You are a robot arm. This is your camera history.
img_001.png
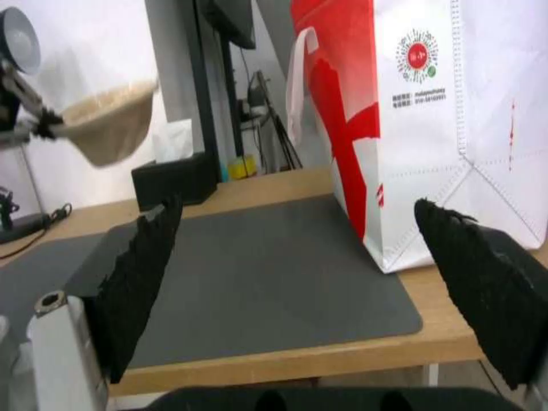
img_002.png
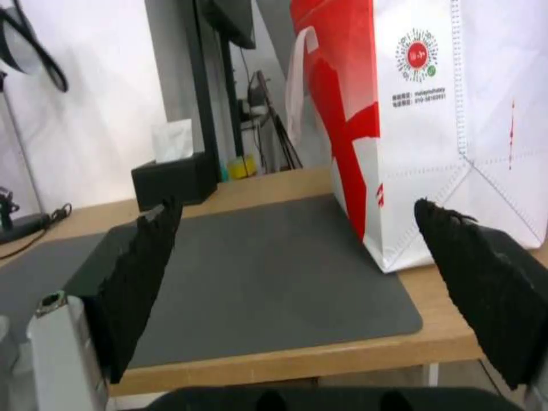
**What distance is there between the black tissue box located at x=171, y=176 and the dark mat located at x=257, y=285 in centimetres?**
47.0

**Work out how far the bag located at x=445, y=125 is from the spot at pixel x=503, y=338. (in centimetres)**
28.5

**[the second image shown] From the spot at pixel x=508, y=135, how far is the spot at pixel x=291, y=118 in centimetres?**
26.6

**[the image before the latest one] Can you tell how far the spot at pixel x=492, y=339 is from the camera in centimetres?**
8.6

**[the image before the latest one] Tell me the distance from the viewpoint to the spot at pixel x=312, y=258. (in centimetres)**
43.3

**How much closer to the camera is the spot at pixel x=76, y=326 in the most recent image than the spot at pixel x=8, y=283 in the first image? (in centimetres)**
47.7

